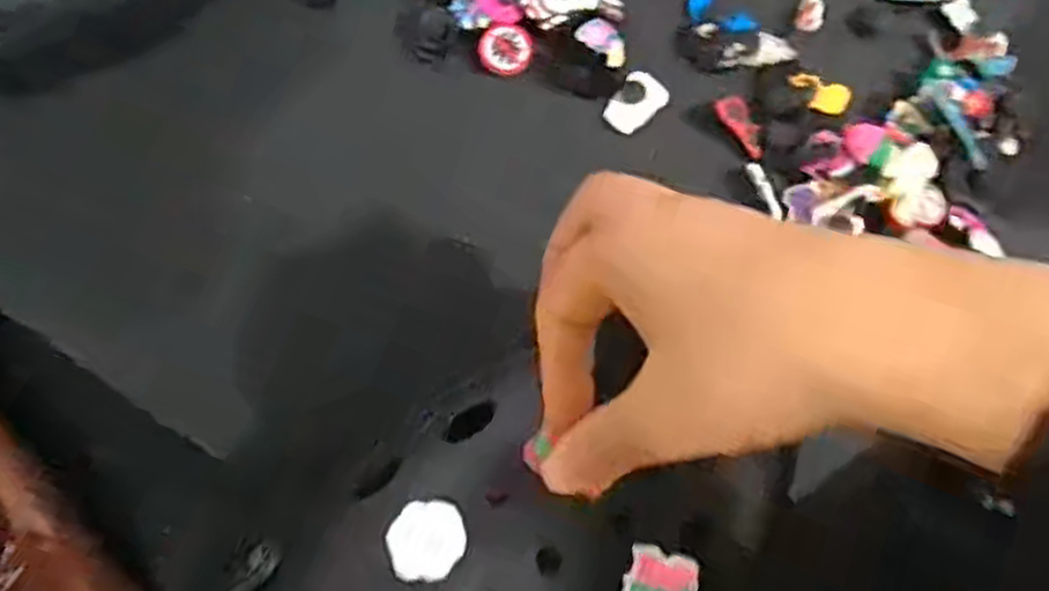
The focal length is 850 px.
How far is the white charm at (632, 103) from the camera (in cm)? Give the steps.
Edge pixels: (655, 79), (614, 132)
Physical span ~ 3.1 cm
Span in the image = sqrt((655 - 614)**2 + (132 - 79)**2) = 67 px
Depth = focal length * physical span / span in the image = 850 * 3.1 / 67 = 39.3 cm
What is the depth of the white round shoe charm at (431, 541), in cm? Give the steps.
Edge pixels: (426, 501), (426, 583)
Physical span ~ 2.6 cm
Span in the image = 583 - 501 = 82 px
Depth = focal length * physical span / span in the image = 850 * 2.6 / 82 = 27.0 cm
